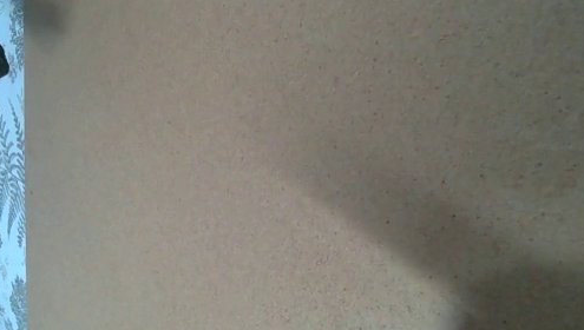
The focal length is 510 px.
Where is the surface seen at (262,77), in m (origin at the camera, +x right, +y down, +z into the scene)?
(-0.009, -0.024, 0.142)

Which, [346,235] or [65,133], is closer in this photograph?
[346,235]

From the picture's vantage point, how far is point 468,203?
10.3 cm

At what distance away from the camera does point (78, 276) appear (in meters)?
0.256

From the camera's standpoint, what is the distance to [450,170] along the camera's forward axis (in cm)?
10.5

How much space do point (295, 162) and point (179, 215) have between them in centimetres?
6.0

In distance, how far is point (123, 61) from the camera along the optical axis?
199mm

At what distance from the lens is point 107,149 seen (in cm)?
21.6

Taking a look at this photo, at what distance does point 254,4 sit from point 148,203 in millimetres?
88

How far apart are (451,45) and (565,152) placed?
0.029 meters

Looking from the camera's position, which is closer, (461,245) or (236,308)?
(461,245)

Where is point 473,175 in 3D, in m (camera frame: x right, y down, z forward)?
(0.035, 0.002, 0.102)

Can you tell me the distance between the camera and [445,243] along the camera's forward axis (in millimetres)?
106

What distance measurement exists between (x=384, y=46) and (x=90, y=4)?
0.524ft

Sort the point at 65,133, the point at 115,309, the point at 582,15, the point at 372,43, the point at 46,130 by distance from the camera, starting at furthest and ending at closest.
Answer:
the point at 46,130 → the point at 65,133 → the point at 115,309 → the point at 372,43 → the point at 582,15

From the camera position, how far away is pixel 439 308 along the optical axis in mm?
108

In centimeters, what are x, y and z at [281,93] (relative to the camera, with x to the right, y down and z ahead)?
(-0.3, -1.9, 13.7)

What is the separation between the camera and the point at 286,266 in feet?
0.456

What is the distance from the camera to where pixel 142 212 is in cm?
19.6

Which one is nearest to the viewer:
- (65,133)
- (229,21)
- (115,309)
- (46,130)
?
(229,21)

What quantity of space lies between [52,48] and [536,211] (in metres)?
0.245

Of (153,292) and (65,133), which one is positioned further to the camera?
(65,133)

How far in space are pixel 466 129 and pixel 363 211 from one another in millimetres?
30
